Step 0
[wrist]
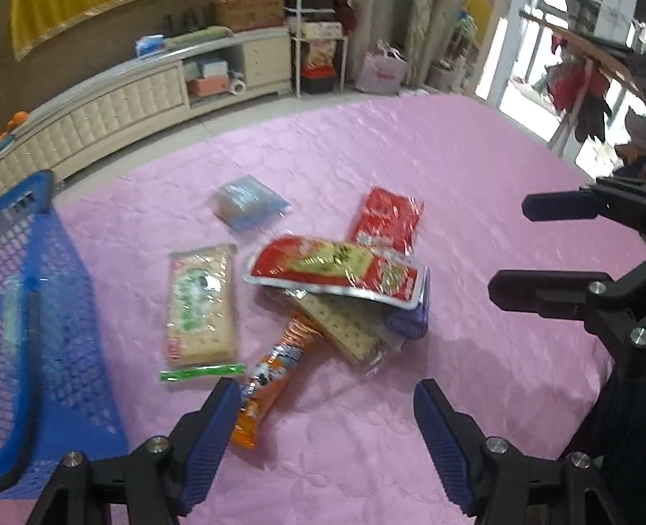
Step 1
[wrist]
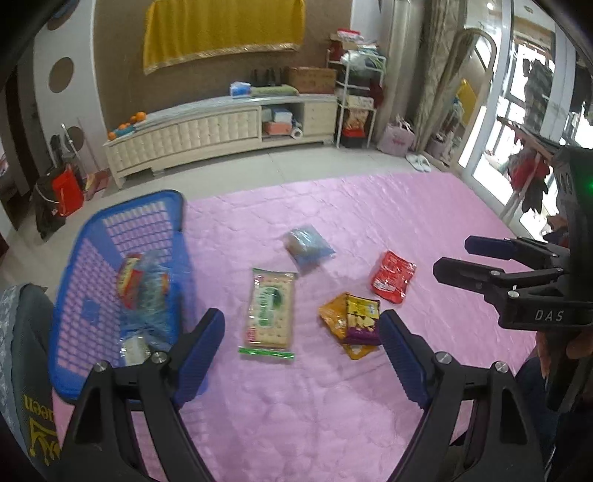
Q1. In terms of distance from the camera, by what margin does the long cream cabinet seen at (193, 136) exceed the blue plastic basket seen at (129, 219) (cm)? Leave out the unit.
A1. 98.7

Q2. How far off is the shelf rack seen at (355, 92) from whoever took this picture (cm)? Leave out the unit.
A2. 135.2

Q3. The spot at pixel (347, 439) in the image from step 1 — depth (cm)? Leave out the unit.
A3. 18.6

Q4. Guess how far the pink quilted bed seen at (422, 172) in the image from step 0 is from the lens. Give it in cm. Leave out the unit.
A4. 39.3

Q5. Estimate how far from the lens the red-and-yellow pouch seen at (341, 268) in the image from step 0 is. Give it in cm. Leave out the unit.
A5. 22.7

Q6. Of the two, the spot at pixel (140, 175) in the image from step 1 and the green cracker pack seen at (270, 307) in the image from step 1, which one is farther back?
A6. spot at pixel (140, 175) in the image from step 1

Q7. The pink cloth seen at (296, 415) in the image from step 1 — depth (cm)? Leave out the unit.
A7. 20.7

